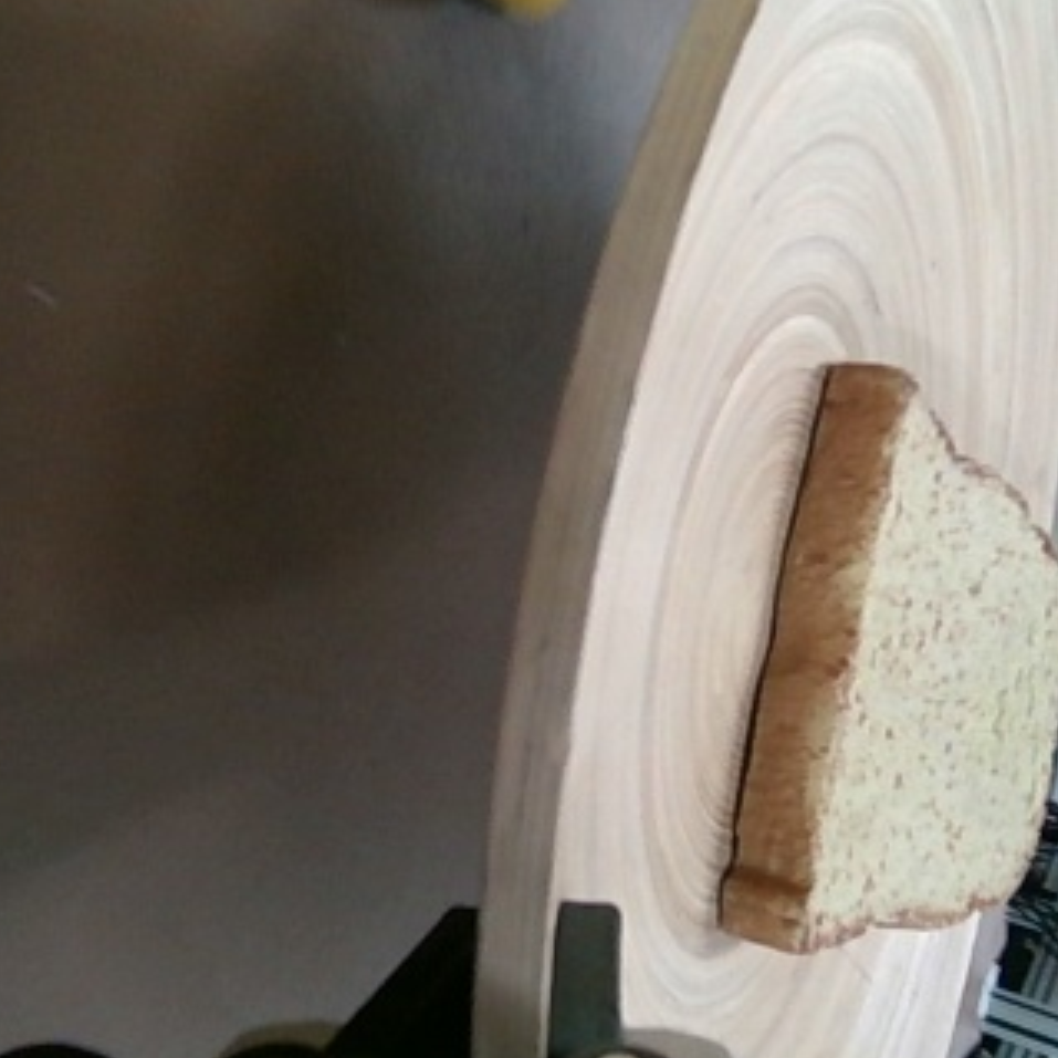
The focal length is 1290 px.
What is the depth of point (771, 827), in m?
0.23
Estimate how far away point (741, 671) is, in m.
0.23
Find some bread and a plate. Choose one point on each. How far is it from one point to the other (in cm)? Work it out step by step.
Bread: pixel (917, 678), depth ≈ 25.3 cm
Plate: pixel (850, 296), depth ≈ 23.6 cm
Offset across the image ≈ 7.4 cm
Depth offset = 25.3 − 23.6 = 1.7 cm
Distance = √(offset across the image² + depth offset²) = √(7.4² + 1.7²) = 7.6 cm
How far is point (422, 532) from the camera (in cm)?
26.8
